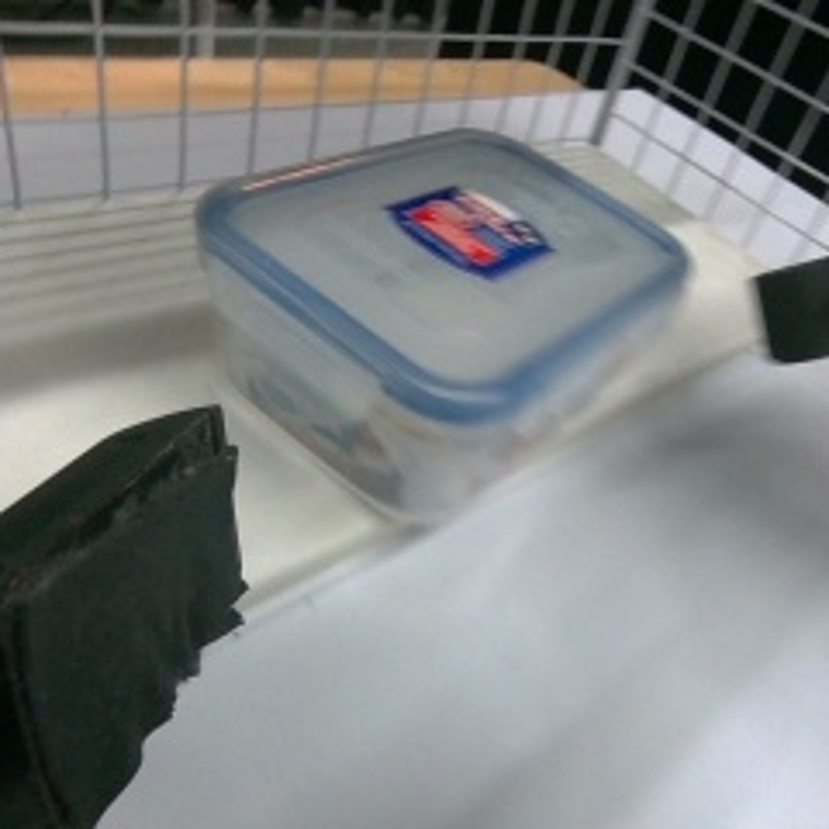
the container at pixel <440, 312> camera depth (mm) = 172
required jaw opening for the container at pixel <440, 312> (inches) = 4
